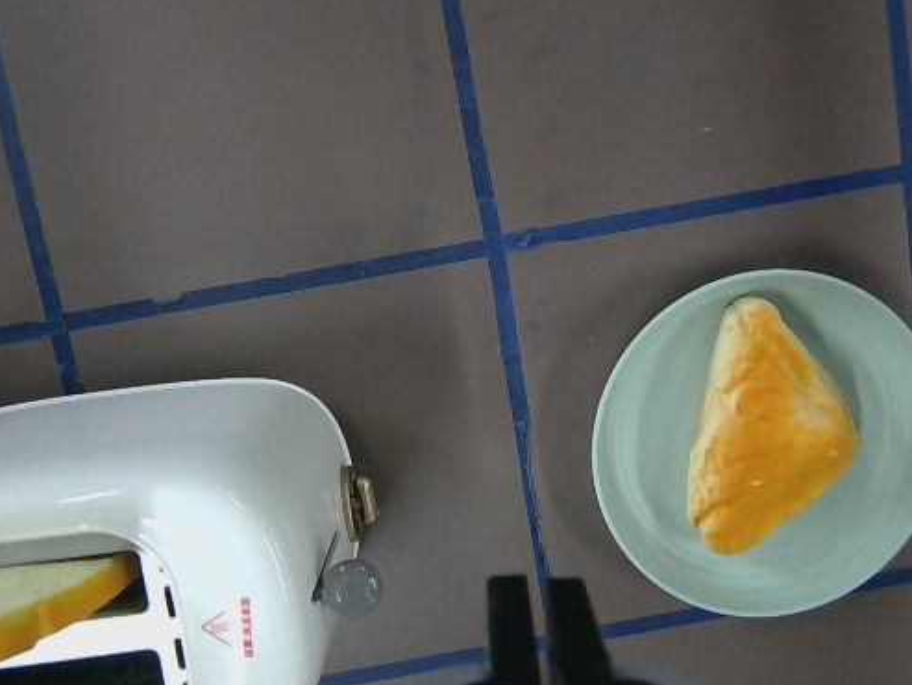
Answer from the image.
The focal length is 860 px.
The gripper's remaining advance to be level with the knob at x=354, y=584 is 7.4 in.
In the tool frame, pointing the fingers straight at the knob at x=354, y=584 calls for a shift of 2.4 in to the left and 2.8 in down.
